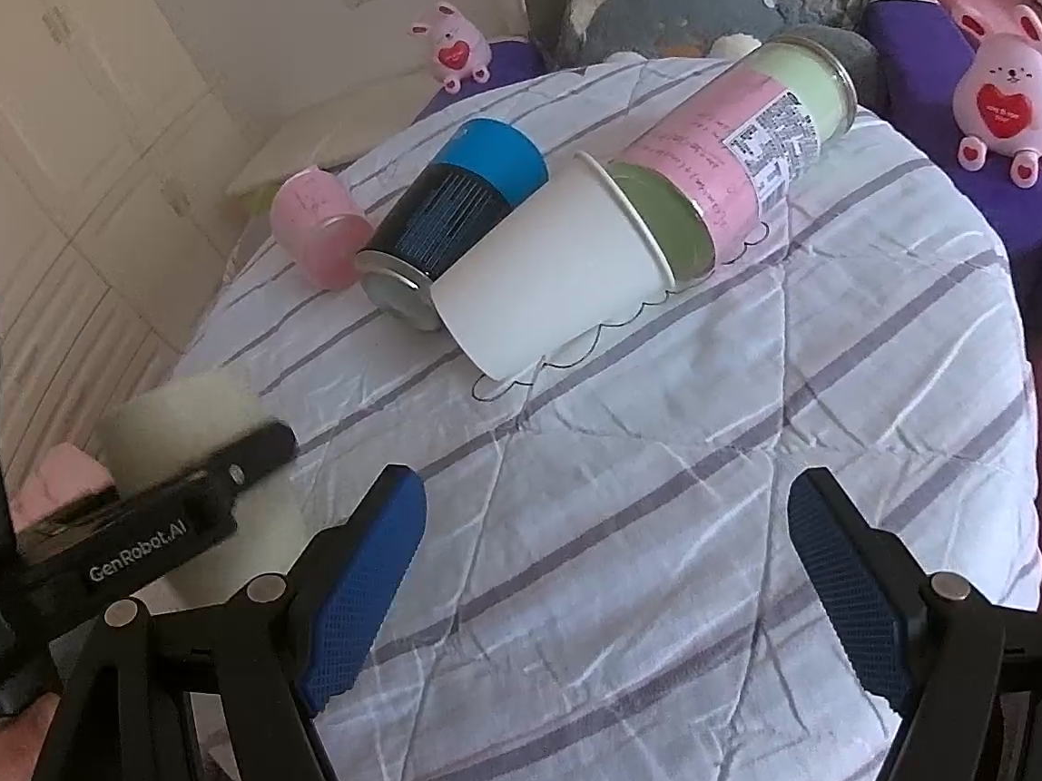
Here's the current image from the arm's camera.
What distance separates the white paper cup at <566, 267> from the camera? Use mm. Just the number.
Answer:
221
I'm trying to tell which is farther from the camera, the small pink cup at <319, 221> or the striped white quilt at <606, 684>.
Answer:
small pink cup
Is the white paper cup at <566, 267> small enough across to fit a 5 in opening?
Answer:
Yep.
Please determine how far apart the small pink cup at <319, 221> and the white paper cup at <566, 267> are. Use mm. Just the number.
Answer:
198
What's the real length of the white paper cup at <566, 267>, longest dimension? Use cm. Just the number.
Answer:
9
